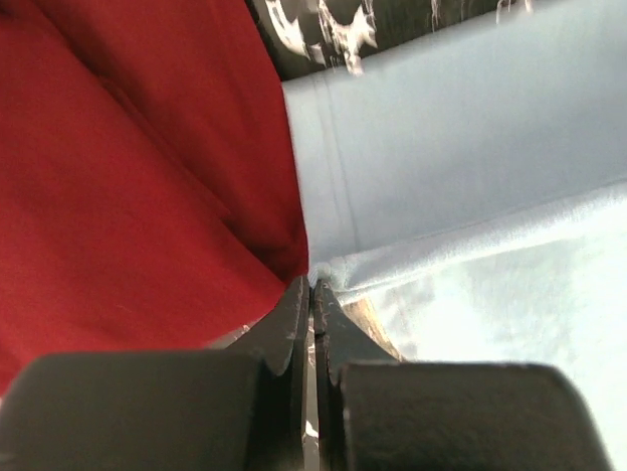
greater camera distance (the point at (x=259, y=290), the point at (x=450, y=116)): The point at (x=450, y=116).
the point at (x=65, y=237) z-depth: 17.6 centimetres.
the point at (x=419, y=356) depth from viewpoint: 7.6 centimetres.
lens-to-point at (x=572, y=259) distance: 22.4 centimetres.
distance camera to the point at (x=413, y=69): 20.9 centimetres.
estimated depth of the point at (x=609, y=265): 22.2 centimetres.
